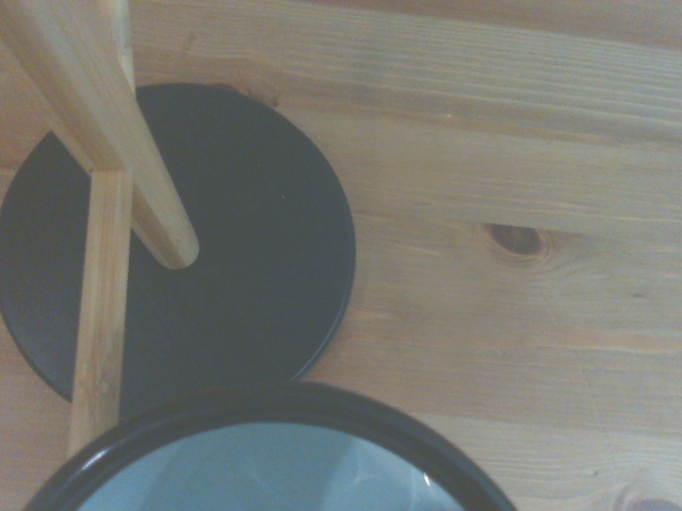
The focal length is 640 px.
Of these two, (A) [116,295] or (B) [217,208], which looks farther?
(B) [217,208]

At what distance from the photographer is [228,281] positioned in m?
0.284

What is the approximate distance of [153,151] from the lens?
7.11 inches

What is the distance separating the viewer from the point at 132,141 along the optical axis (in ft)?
0.534

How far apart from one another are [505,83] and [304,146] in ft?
0.359

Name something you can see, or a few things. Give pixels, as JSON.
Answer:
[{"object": "mug", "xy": [268, 452]}]

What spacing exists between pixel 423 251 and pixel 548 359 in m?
0.076

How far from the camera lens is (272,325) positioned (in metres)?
0.281

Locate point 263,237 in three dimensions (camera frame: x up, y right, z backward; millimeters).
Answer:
(11, -33, -290)

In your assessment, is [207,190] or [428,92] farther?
[428,92]

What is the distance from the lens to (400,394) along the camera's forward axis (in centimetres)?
29.0

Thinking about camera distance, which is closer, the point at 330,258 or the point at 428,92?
the point at 330,258

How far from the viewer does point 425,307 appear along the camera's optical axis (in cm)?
30.0

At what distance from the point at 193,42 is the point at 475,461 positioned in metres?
0.239

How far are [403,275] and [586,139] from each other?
11.7 cm

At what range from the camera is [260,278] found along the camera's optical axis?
11.25 inches

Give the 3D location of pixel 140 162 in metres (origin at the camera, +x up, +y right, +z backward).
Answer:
(0.027, -0.053, -0.173)

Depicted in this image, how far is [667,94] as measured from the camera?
1.095 feet
